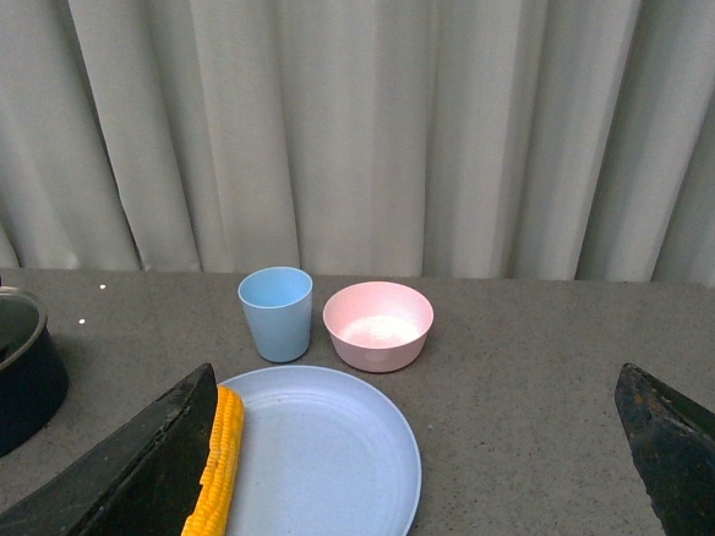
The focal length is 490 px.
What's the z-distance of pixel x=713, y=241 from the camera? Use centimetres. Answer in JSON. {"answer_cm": 62}
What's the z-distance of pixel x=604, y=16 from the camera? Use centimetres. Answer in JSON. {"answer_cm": 50}
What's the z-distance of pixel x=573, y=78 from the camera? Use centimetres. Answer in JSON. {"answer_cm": 55}
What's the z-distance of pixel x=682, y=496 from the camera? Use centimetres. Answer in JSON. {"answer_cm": 8}
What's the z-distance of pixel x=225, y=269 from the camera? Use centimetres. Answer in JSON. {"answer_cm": 71}
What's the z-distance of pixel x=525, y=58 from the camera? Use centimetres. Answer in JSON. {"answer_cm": 54}
